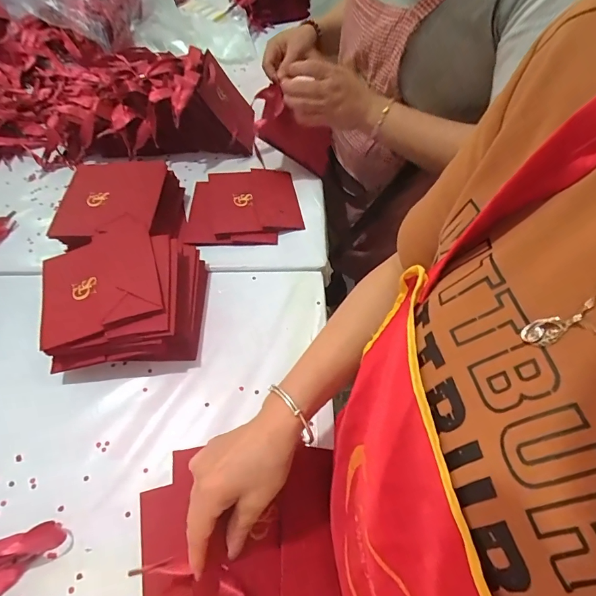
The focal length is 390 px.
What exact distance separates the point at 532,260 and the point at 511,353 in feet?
0.132

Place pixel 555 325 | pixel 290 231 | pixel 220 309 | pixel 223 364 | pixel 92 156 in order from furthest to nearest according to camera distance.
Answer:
pixel 92 156
pixel 290 231
pixel 220 309
pixel 223 364
pixel 555 325

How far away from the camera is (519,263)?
0.543 feet

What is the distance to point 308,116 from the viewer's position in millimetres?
543

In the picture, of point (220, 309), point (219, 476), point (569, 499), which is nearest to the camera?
point (569, 499)

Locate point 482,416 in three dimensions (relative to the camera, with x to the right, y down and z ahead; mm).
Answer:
(74, 48, 156)

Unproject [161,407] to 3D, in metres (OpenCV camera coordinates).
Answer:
(-0.160, 0.128, 0.454)

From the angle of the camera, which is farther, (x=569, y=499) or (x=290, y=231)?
(x=290, y=231)

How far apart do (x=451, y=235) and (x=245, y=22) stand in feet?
3.410

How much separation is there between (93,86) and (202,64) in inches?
7.48

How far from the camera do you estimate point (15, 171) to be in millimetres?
676

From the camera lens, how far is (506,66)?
18.94 inches

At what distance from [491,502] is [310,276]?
43.2cm

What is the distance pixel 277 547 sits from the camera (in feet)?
1.111

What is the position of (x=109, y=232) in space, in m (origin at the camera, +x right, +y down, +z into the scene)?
(-0.247, -0.086, 0.509)

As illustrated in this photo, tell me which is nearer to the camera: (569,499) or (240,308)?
(569,499)

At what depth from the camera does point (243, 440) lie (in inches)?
12.39

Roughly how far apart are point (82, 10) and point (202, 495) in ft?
3.053

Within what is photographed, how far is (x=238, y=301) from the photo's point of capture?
0.544m

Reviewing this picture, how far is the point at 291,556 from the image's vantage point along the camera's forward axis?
0.339 meters

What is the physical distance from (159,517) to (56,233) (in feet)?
1.246

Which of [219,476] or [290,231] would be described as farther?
[290,231]

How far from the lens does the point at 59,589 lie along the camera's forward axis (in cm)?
35.6
